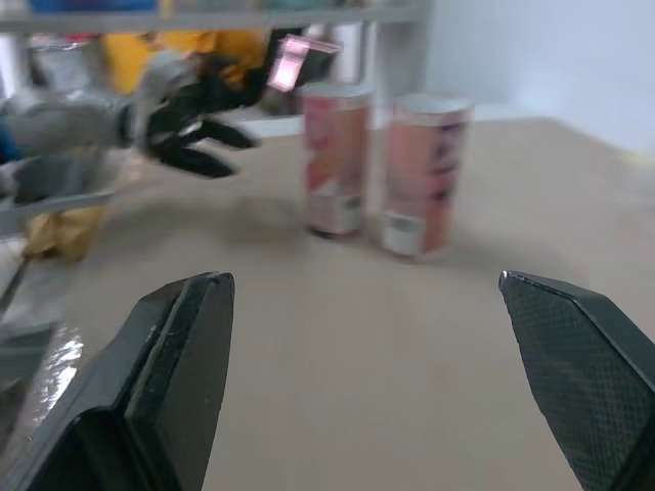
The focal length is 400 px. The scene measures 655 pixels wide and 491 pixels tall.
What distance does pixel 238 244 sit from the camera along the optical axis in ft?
1.303

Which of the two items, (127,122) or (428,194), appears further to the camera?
(127,122)

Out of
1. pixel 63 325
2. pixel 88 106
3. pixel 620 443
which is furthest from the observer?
pixel 88 106

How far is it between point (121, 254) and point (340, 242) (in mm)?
215

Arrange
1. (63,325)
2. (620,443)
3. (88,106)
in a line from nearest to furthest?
(620,443) < (63,325) < (88,106)

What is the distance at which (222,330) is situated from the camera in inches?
3.42

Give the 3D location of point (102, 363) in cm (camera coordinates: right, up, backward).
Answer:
(-3.5, -1.8, -6.0)

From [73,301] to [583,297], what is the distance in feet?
1.224

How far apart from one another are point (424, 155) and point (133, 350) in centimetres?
30.6

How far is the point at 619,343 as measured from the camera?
6.4cm

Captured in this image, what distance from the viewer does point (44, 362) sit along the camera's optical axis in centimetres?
28.1

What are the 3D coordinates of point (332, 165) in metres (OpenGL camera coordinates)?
(0.002, 0.078, -0.381)

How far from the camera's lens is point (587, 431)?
69 millimetres

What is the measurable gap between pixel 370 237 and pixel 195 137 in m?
0.236

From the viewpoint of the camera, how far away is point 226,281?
0.299ft

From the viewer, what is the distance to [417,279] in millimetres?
356

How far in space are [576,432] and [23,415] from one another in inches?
11.96

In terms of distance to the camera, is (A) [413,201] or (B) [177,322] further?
(A) [413,201]

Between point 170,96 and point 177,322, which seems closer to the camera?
point 177,322

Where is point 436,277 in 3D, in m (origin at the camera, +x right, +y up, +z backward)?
(0.096, -0.028, -0.359)

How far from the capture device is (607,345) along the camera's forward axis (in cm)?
6.5

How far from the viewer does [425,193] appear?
34.8cm
